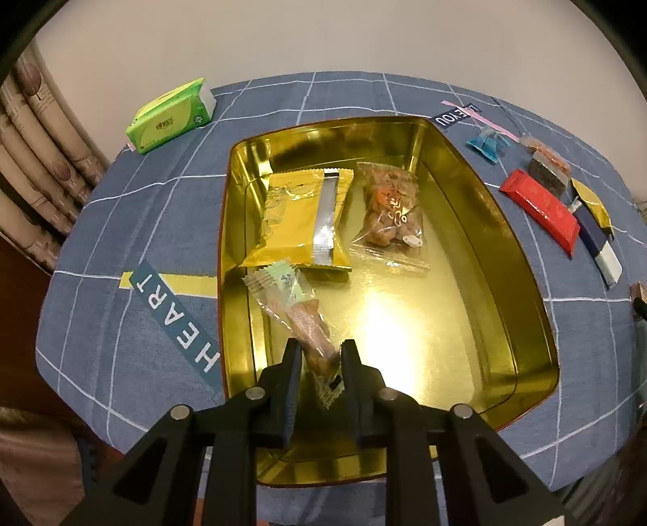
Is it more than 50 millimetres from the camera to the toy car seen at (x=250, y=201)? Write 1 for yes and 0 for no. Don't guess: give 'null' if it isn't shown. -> null
Is a gold tin visible? Write 1 for yes and 0 for no. -> 1
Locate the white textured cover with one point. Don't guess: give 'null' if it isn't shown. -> null
Checking: how far is the spot at pixel (x=276, y=128) from my camera right now? Roughly is fine. Say it as you would aloud. -> Two hundred fifty-eight millimetres
